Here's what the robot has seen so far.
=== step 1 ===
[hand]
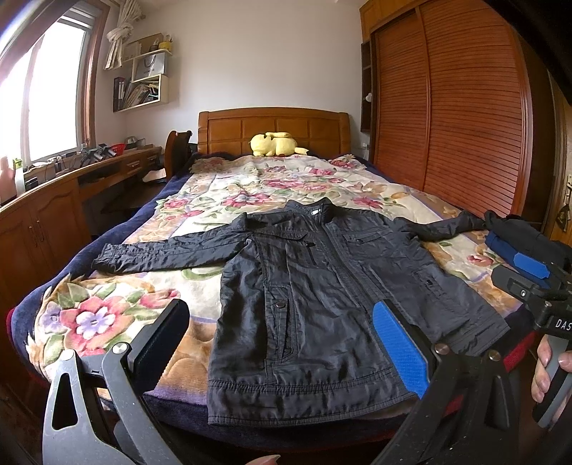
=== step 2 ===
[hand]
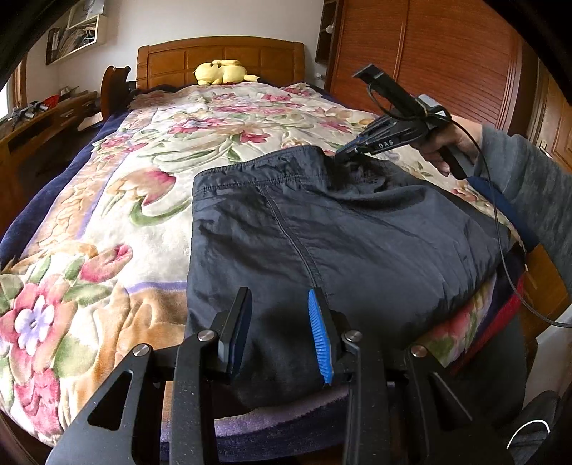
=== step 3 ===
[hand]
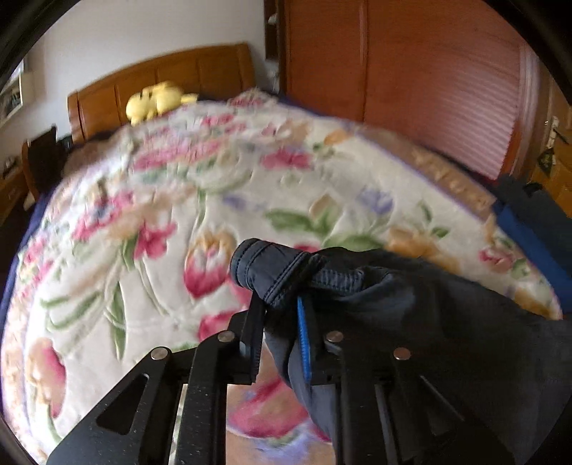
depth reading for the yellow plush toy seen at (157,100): 95.8 centimetres
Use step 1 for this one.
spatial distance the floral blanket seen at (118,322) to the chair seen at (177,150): 130.3 centimetres
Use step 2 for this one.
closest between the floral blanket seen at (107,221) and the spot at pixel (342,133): the floral blanket seen at (107,221)
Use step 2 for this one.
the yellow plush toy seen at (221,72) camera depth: 118.3 centimetres
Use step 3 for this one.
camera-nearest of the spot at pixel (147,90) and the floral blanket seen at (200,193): the floral blanket seen at (200,193)
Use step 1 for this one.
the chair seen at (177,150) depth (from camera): 127.6 centimetres
